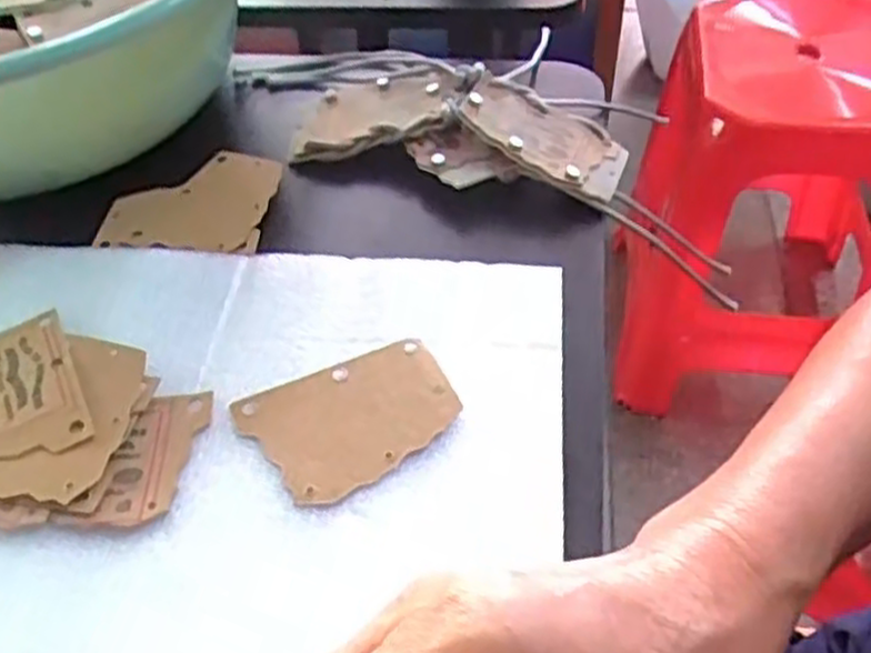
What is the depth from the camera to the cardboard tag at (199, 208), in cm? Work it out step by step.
Edge pixels: (93, 245), (282, 166)
Physical size parallel to the image plane ≈ 10.2 cm
Apparent size = √((282 - 93)² + (245 - 166)²) = 205 px
Focal length ≈ 840 px
Distance from the camera = focal length × physical size / apparent size = 840 × 10.2 / 205 = 41.8 cm
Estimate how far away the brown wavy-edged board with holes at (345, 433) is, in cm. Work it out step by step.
Edge pixels: (267, 458), (454, 389)
Physical size parallel to the image plane ≈ 7.5 cm
Apparent size = √((454 - 267)² + (458 - 389)²) = 199 px
Distance from the camera = focal length × physical size / apparent size = 840 × 7.5 / 199 = 31.7 cm
